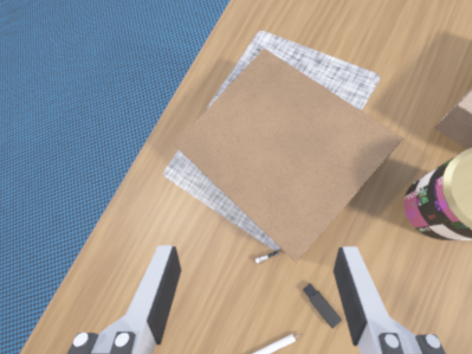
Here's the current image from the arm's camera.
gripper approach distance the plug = 72mm.
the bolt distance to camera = 325mm.
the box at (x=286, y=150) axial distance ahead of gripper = 168mm.
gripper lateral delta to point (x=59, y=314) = 276mm to the left.
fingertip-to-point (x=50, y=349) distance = 405mm.
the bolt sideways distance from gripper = 9mm to the right.
